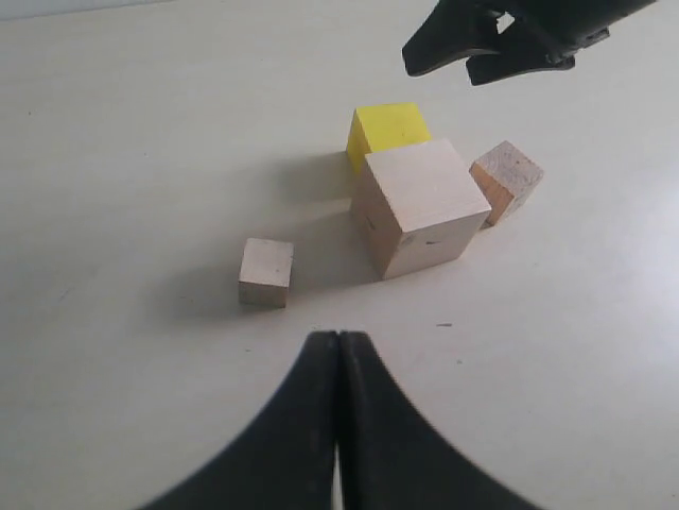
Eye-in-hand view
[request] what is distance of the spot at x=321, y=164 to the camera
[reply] Close to 52 centimeters.
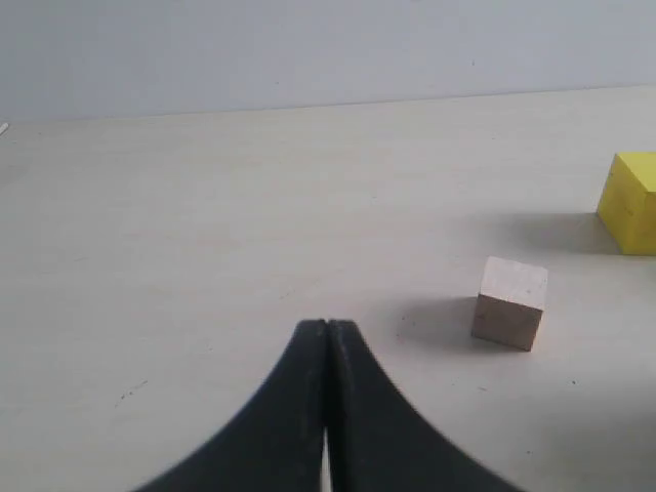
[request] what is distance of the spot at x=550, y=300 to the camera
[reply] Close to 36 centimeters.
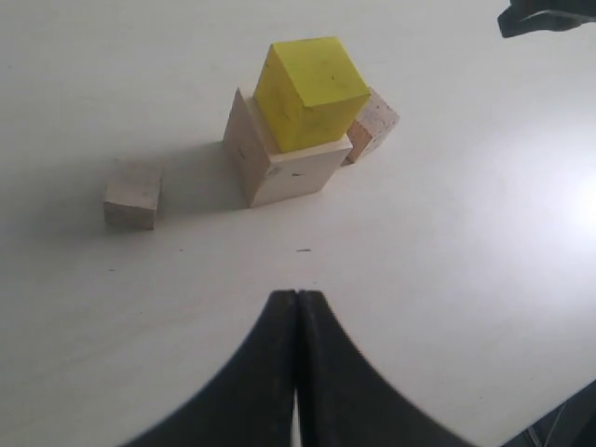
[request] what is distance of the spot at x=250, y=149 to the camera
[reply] Close to 39 centimeters.
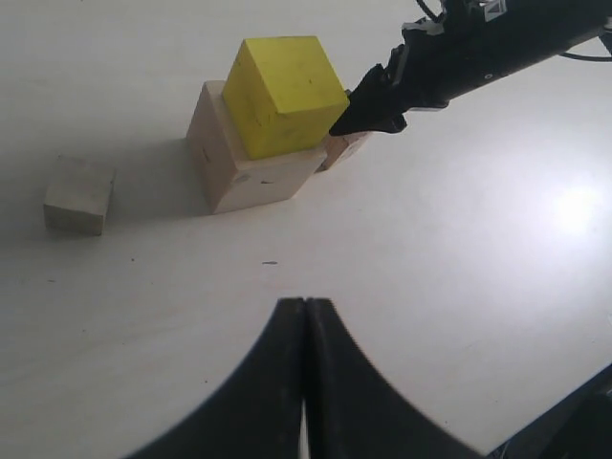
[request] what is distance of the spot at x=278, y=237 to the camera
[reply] Close to 42 centimeters.
